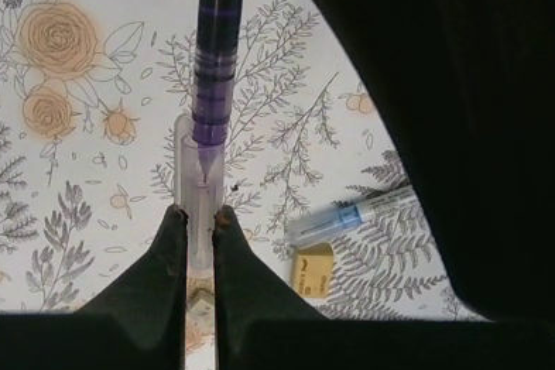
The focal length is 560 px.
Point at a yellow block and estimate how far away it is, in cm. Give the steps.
Position in the image: (314, 263)
Endpoints: (294, 267), (332, 272)
Span in pixels = √((332 − 294)² + (272 − 267)²) = 38 px
Physical span ≈ 2.3 cm
Distance = focal length × physical span ÷ span in pixels = 560 × 2.3 ÷ 38 = 33.9 cm
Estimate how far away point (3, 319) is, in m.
0.035
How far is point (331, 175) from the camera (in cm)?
31.5
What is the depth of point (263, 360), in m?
0.038
